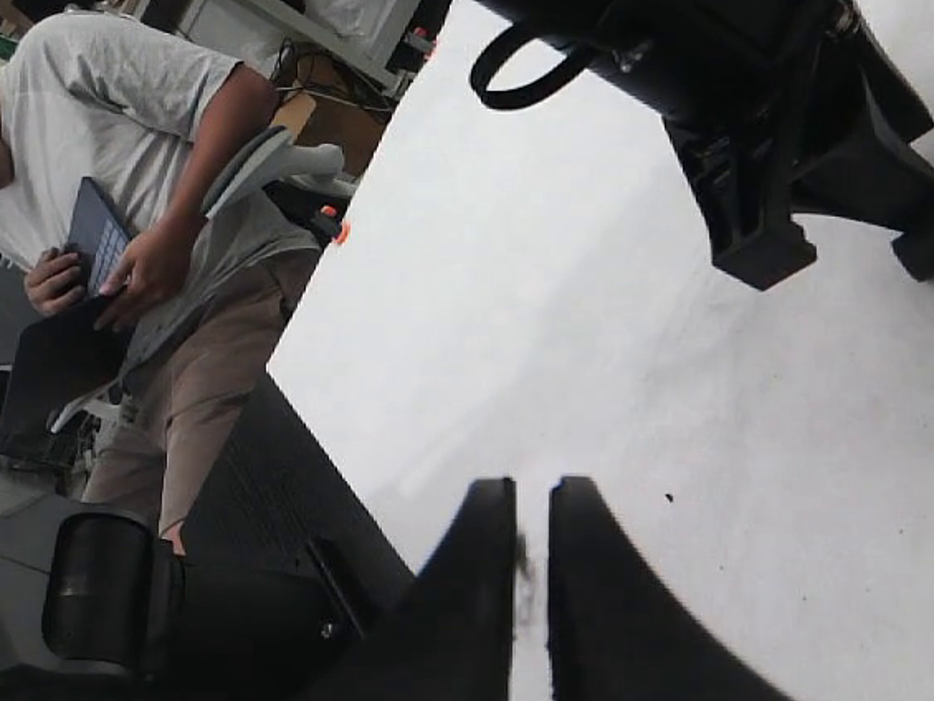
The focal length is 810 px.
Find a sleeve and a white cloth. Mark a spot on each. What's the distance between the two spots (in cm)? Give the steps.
Sleeve: at (108, 58), depth ~ 108.2 cm
White cloth: at (108, 95), depth ~ 110.1 cm
Gap across the image ~ 4.5 cm
Depth gap = 110.1 - 108.2 = 1.9 cm
Distance = sqrt(gap across the image**2 + depth gap**2) = sqrt(4.5**2 + 1.9**2) = 4.9 cm
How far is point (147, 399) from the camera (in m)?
1.267
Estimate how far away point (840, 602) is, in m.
0.267
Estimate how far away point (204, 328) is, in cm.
119.7
